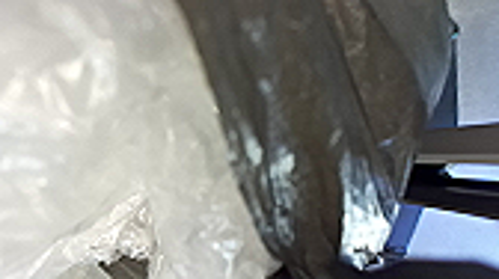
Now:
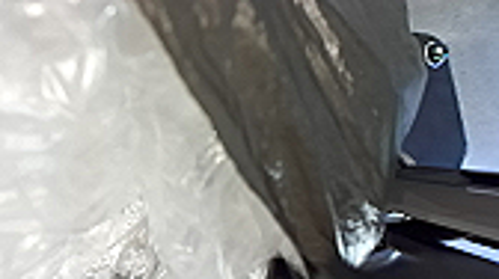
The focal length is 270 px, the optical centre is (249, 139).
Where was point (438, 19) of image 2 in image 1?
out of view
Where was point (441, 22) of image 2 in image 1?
out of view
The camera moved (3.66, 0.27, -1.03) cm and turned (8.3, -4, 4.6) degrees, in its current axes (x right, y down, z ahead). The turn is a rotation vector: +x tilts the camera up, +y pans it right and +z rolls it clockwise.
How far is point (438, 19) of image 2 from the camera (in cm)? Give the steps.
Same point in image 1: out of view, so can't triangulate
Estimated depth ≈ 96.2 cm
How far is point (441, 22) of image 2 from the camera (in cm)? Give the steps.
Same point in image 1: out of view, so can't triangulate
Estimated depth ≈ 96.6 cm
